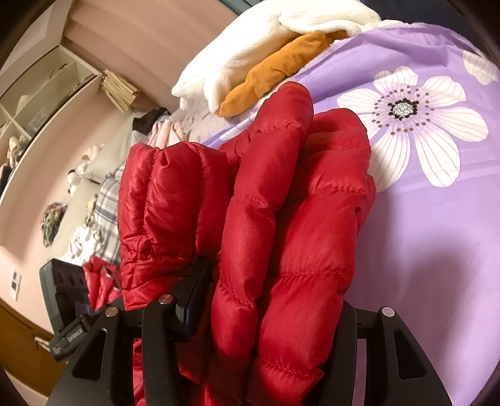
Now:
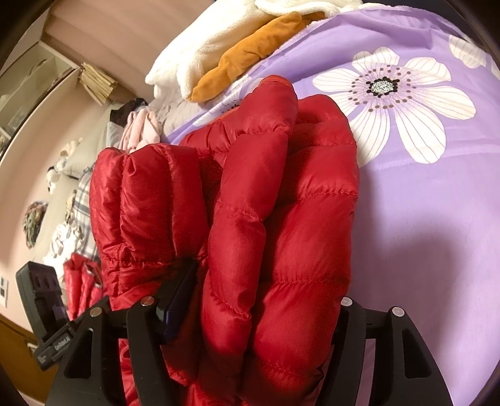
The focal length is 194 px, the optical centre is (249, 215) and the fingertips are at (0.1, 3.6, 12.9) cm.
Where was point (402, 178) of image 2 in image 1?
[419, 201]
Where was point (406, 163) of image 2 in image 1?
[423, 186]
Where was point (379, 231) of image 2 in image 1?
[396, 251]
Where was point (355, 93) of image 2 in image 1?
[377, 115]
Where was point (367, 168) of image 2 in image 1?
[388, 191]
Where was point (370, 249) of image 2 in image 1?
[387, 267]
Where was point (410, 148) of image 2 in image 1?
[428, 172]
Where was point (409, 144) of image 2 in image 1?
[427, 168]
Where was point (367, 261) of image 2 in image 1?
[384, 278]
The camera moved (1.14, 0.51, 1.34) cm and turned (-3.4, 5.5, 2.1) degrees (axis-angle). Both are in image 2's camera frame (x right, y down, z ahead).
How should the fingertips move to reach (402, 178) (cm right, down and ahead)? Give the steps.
In image 1: (419, 201)
Lens distortion: too large to triangulate
Depth by eye ≈ 11.1 cm
Right of the camera ≈ 11.5 cm
Down from the camera ≈ -2.8 cm
Offset = (right, down, depth) - fingertips = (11.5, -2.8, 11.1) - (0.1, 3.6, 12.9) = (11.4, -6.4, -1.8) cm
If I closed now, would that point be between the fingertips? no
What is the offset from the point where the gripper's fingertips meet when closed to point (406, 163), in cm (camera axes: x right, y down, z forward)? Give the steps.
In image 1: (423, 186)
Lens distortion: too large to triangulate
Depth by eye ≈ 11.2 cm
Right of the camera ≈ 12.3 cm
Down from the camera ≈ -4.1 cm
Offset = (right, down, depth) - fingertips = (12.3, -4.1, 11.2) - (0.1, 3.6, 12.9) = (12.2, -7.7, -1.7) cm
If I closed now, would that point be between the fingertips? no
